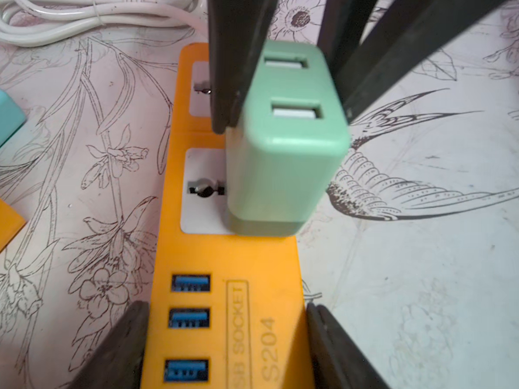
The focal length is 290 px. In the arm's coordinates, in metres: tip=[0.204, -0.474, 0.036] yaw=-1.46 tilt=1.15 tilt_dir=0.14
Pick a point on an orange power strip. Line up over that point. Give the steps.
Orange power strip: at (227, 354)
Going straight down, the gripper lands at: (230, 319)
Gap right in the picture ≈ 0.000 m
Gap up in the picture ≈ -0.010 m
Picture right, in the arm's axes = (cos(yaw), sin(yaw)) = (cos(-1.46), sin(-1.46)) = (0.111, -0.994)
Picture up, in the arm's axes = (-sin(yaw), cos(yaw)) = (0.994, 0.111)
Move = gap right × picture right + gap up × picture up = 0.000 × (0.111, -0.994) + (-0.010) × (0.994, 0.111) = (-0.010, -0.001) m
Goal = tip + move = (0.204, -0.474) + (-0.010, -0.001) = (0.194, -0.475) m
Distance to move = √((-0.010)² + (-0.001)²) = 0.010 m
Lined up before the move (within 0.02 m)? 0.010 < 0.02, so yes
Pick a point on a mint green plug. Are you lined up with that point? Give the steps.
Mint green plug: at (288, 141)
Going straight down, the gripper lands at: (230, 319)
Gap right in the picture ≈ 0.016 m
Gap up in the picture ≈ 0.024 m
Picture right, in the arm's axes = (cos(yaw), sin(yaw)) = (cos(-1.46), sin(-1.46)) = (0.111, -0.994)
Picture up, in the arm's axes = (-sin(yaw), cos(yaw)) = (0.994, 0.111)
Move = gap right × picture right + gap up × picture up = 0.016 × (0.111, -0.994) + 0.024 × (0.994, 0.111) = (0.026, -0.013) m
Goal = tip + move = (0.204, -0.474) + (0.026, -0.013) = (0.230, -0.487) m
Distance to move = √(0.026² + (-0.013)²) = 0.029 m
Lined up (within 0.02 m)? 0.029 ≥ 0.02, so no
